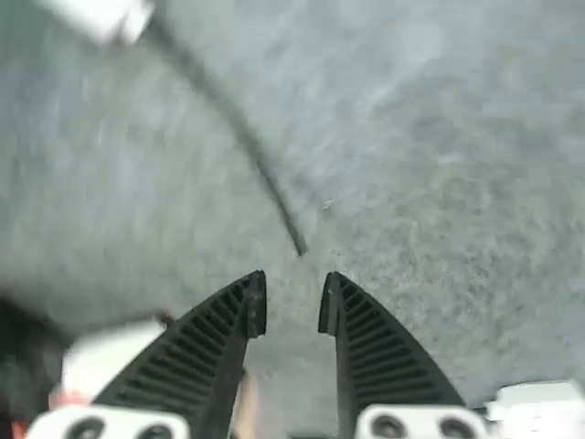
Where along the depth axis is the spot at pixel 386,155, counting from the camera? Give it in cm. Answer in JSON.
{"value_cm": 20.9}
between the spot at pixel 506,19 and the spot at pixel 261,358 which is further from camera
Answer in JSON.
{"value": "spot at pixel 261,358"}
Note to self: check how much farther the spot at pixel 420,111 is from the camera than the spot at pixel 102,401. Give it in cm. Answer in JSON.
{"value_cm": 12.5}
